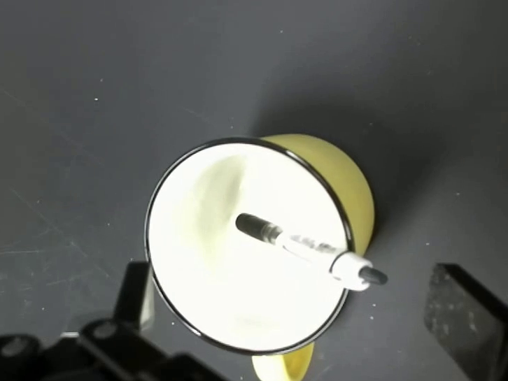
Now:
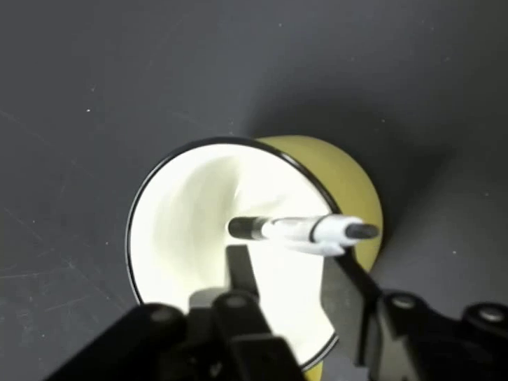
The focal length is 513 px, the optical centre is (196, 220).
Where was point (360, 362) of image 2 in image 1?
on the gripper
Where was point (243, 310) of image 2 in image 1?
on the gripper
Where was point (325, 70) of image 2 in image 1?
[327, 73]
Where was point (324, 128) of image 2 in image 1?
[322, 127]
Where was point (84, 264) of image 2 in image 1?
[86, 243]
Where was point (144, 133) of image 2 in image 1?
[151, 122]
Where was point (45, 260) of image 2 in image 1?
[47, 238]
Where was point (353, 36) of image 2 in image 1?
[354, 43]
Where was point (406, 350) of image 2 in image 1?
on the gripper
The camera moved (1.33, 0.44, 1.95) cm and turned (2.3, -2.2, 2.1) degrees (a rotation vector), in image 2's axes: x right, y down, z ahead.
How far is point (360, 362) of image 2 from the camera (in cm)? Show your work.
In image 1: it moves with the camera, so can't triangulate
Estimated depth ≈ 14.1 cm
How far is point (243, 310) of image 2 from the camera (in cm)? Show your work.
In image 1: it moves with the camera, so can't triangulate
Estimated depth ≈ 12.3 cm
